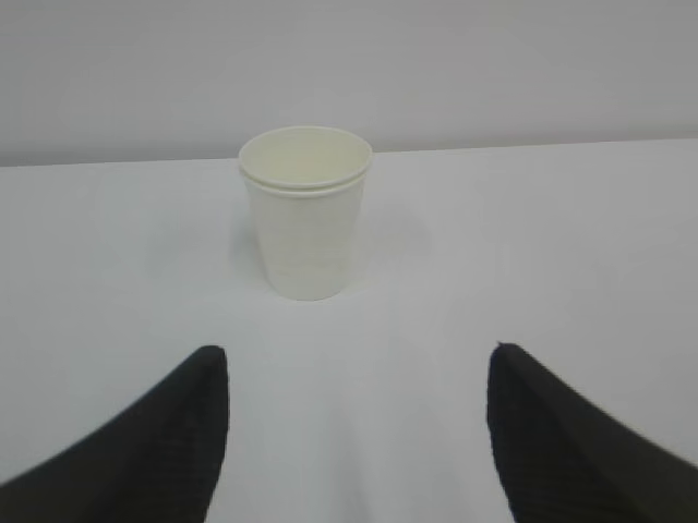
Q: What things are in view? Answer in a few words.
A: White cup, white surface, wall, two dark gripper fingers
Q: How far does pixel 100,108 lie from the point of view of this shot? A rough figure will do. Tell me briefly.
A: The distance from the camera to pixel 100,108 is 46 cm.
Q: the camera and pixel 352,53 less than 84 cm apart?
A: Yes.
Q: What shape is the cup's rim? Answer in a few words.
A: Round
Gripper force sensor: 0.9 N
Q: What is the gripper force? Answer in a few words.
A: 0.9 N
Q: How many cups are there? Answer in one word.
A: One
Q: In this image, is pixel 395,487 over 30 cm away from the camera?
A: No.
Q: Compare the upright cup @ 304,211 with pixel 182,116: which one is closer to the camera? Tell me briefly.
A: Depth-wise, of the upright cup @ 304,211 and pixel 182,116, the nearer is the upright cup @ 304,211.
